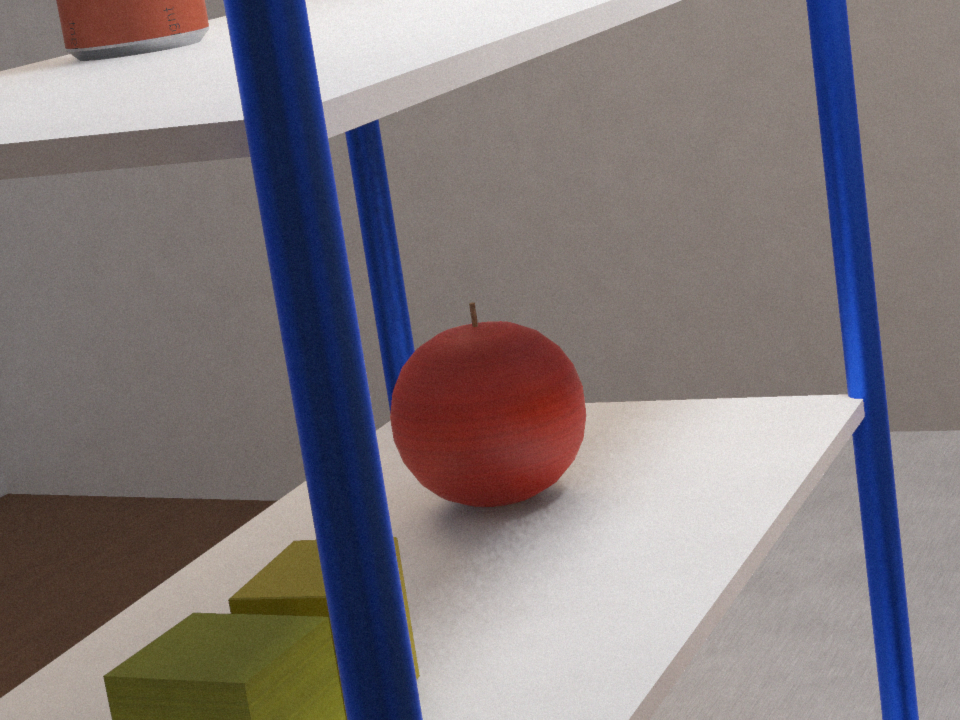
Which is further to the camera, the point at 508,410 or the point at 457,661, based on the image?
the point at 508,410

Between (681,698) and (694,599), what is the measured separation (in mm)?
488

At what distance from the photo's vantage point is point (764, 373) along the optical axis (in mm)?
4000

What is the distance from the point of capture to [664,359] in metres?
4.09

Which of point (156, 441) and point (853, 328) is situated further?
point (156, 441)

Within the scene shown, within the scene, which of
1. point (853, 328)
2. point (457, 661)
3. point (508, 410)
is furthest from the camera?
point (853, 328)

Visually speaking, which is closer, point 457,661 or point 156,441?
point 457,661

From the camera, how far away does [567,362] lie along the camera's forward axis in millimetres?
858

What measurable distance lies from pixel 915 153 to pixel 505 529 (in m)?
3.04

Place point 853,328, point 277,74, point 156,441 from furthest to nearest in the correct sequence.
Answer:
1. point 156,441
2. point 853,328
3. point 277,74

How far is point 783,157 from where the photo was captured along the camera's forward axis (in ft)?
12.65

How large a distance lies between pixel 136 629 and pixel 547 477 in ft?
0.60

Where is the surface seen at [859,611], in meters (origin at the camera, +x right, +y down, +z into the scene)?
(0.242, 0.161, 1.293)

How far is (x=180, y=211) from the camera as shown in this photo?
4.57 metres

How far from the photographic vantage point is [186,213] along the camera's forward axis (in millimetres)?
4563

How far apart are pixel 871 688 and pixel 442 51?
2.372 ft

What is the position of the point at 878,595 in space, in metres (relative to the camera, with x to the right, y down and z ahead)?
(0.191, 0.113, 0.972)

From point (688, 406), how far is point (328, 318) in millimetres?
546

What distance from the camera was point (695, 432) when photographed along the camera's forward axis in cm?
93.4

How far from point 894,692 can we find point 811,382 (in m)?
3.01

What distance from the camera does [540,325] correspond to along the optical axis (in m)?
4.21

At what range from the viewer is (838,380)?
393.0cm

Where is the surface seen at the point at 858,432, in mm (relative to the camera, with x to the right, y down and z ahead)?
(178, 34, 954)
